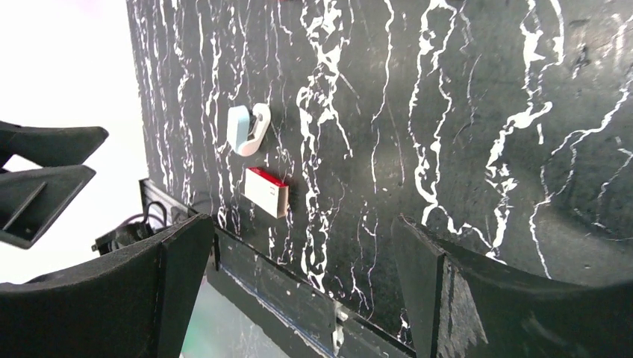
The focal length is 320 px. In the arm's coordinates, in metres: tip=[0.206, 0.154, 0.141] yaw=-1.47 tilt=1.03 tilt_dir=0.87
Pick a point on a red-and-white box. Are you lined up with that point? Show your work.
Red-and-white box: pixel (264, 188)
Where the gripper would land if lowered straight down: (438, 181)
Offset right in the picture ≈ -0.202 m
Offset up in the picture ≈ -0.037 m
Picture right, in the arm's axes = (cos(yaw), sin(yaw)) = (cos(-1.47), sin(-1.47)) = (0.101, -0.995)
Picture up, in the arm's axes = (-sin(yaw), cos(yaw)) = (0.995, 0.101)
Move = offset right * picture right + offset up * picture up = -0.202 * (0.101, -0.995) + (-0.037) * (0.995, 0.101) = (-0.057, 0.197) m
Goal = tip + move = (0.206, 0.154) + (-0.057, 0.197) = (0.149, 0.351) m
Length of the move = sqrt((-0.057)^2 + 0.197^2) = 0.205 m
Lined up (within 0.02 m)? 0.205 >= 0.02, so no
